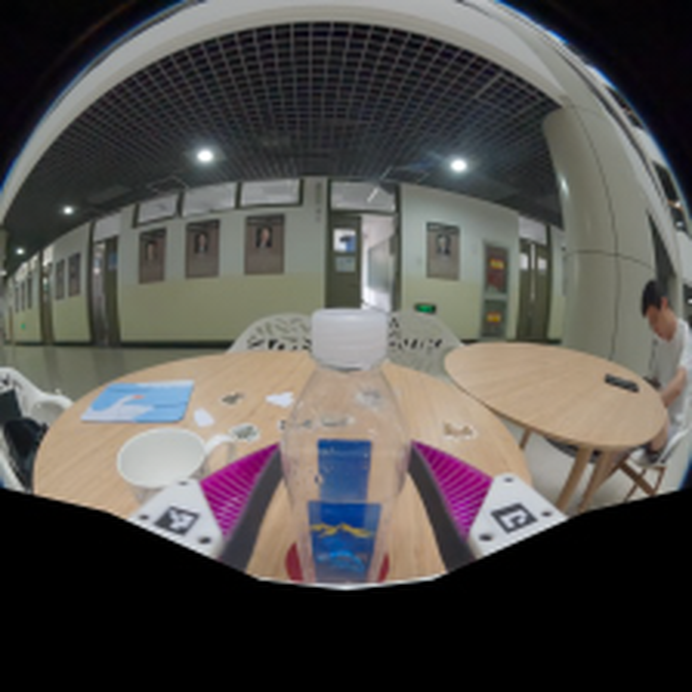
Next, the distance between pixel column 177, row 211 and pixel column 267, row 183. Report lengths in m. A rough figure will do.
1.8 metres
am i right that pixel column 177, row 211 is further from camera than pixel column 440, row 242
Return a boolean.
False
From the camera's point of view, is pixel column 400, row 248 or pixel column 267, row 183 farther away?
Pixel column 400, row 248
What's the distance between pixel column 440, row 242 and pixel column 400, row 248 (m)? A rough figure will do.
0.9 metres
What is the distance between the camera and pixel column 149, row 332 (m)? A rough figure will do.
4.3 metres
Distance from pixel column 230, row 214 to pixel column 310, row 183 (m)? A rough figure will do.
1.6 metres
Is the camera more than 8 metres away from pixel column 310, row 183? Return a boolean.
False
